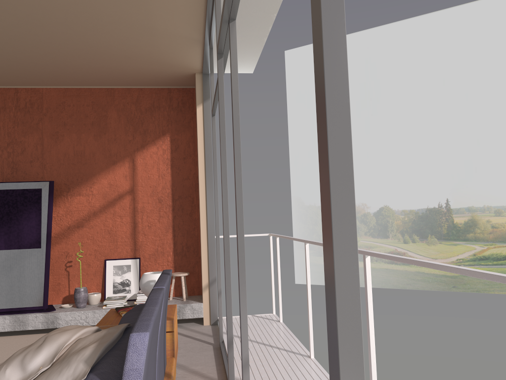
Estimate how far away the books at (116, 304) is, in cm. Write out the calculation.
Endpoints: (103, 304), (125, 304)
Actual size ≈ 26.8 cm
Apparent size = 125 − 103 = 22 px
Focal length ≈ 440 px
Distance from the camera = focal length × actual size ÷ apparent size = 440 × 26.8 ÷ 22 = 536.0 cm
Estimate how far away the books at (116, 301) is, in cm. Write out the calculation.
Endpoints: (104, 301), (127, 300)
Actual size ≈ 28.7 cm
Apparent size = √((127 − 104)² + (301 − 300)²) = 23 px
Distance from the camera = focal length × actual size ÷ apparent size = 440 × 28.7 ÷ 23 = 549.0 cm
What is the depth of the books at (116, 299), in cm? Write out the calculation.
Endpoints: (104, 301), (126, 300)
Actual size ≈ 28.4 cm
Apparent size = √((126 − 104)² + (301 − 300)²) = 22 px
Distance from the camera = focal length × actual size ÷ apparent size = 440 × 28.4 ÷ 22 = 568.0 cm
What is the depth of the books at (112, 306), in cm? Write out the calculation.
Endpoints: (102, 307), (124, 306)
Actual size ≈ 27.0 cm
Apparent size = √((124 − 102)² + (307 − 306)²) = 22 px
Distance from the camera = focal length × actual size ÷ apparent size = 440 × 27.0 ÷ 22 = 540.0 cm
